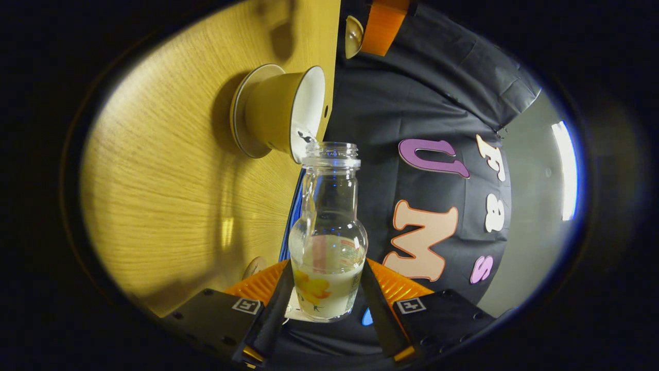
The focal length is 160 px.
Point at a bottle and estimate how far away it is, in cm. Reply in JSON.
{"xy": [328, 240], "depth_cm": 9.0}
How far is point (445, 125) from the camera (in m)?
0.61
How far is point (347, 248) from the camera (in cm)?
9.1
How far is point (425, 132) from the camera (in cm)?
61.3
